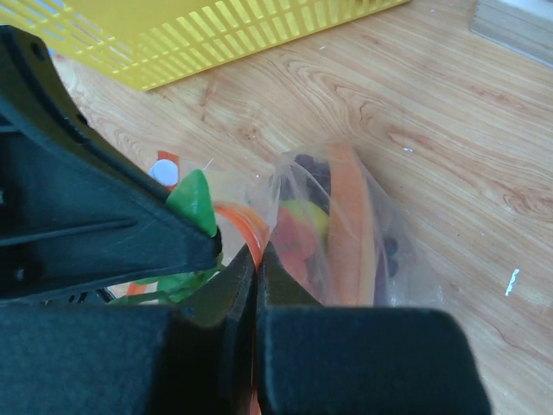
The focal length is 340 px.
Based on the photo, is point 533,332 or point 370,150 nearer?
point 533,332

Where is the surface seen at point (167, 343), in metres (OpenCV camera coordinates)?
(-0.010, 0.013, 0.032)

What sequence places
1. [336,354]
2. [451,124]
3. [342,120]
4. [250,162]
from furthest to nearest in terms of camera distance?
[250,162] > [342,120] > [451,124] > [336,354]

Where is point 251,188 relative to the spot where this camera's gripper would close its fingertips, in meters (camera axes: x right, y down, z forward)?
(-0.020, -0.040, 0.250)

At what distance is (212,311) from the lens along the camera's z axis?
7.4cm

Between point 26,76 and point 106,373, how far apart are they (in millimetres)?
138

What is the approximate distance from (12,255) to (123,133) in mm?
399

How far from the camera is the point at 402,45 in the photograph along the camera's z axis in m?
0.374

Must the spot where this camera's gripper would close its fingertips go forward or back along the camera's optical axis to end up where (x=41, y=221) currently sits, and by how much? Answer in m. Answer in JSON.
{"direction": "back", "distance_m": 0.022}

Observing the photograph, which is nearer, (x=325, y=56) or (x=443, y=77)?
(x=443, y=77)

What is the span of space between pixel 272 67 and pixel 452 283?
0.320 meters

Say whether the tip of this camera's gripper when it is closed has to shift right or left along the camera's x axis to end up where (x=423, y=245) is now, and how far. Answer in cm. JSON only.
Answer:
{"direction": "right", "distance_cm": 15.4}

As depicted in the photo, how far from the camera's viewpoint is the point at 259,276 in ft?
0.346

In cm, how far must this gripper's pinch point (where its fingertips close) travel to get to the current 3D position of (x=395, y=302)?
22.8

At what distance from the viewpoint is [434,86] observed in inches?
13.95

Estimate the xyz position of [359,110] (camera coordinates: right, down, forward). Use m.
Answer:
(0.095, -0.107, 0.376)

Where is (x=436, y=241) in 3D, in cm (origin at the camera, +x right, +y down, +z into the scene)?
(15.9, 3.5, 32.6)

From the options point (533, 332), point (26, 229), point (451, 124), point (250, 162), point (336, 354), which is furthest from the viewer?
point (250, 162)

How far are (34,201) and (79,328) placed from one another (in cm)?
11.8

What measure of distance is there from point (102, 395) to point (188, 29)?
399 millimetres

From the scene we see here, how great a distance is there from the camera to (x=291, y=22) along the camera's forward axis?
376 millimetres

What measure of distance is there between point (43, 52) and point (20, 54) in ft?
0.058

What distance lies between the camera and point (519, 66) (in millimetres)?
330

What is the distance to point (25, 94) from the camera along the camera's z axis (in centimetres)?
11.9

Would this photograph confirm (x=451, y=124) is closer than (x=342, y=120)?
Yes

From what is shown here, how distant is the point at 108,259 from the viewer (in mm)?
134

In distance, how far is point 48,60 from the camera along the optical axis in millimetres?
139
